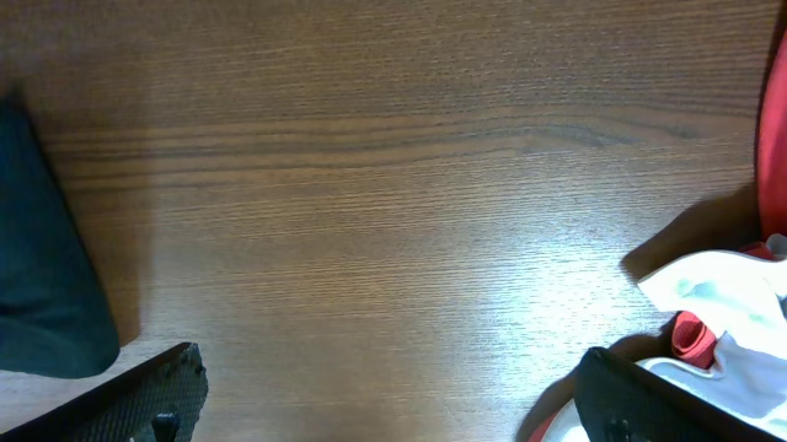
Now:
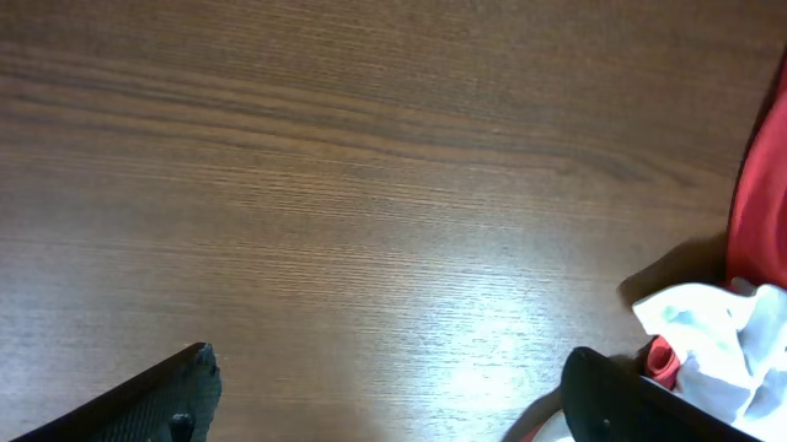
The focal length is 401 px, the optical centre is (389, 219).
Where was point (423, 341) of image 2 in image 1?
[412, 341]
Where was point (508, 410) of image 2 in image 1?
[519, 399]
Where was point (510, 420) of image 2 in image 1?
[524, 409]
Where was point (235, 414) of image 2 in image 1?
[255, 419]
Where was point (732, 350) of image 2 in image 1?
[772, 322]
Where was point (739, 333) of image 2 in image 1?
[781, 301]
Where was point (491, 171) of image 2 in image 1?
[442, 165]
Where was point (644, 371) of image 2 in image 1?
[670, 349]
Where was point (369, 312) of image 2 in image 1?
[351, 319]
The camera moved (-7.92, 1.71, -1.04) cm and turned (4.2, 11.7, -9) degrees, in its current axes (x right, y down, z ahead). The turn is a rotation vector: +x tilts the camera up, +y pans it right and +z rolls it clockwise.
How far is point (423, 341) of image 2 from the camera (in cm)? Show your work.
Same point in image 1: (412, 341)
Lens distortion: small
Without the rotation = (412, 341) rotated by (-4.2, -11.7, 9) degrees = (307, 372)
Disparity in x = 307 - 423 = -116 px
Pixels from centre = 307 - 389 = -82 px
Depth = (focal length * move right - pixels from centre * move ahead) / disparity = (401 * (-7.92) - (-82) * (-1.04)) / (-116) = (-3175.92 - 85.28) / (-116) = -3261.2 / (-116) = 28.1 cm
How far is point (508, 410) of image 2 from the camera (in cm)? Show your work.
Same point in image 1: (519, 399)
Lens distortion: small
Without the rotation = (519, 399) rotated by (-4.2, -11.7, 9) degrees = (405, 440)
Disparity in x = 405 - 508 = -103 px
Pixels from centre = 405 - 389 = 16 px
Depth = (focal length * move right - pixels from centre * move ahead) / disparity = (401 * (-7.92) - 16 * (-1.04)) / (-103) = (-3175.92 - (-16.64)) / (-103) = -3159.28 / (-103) = 30.7 cm
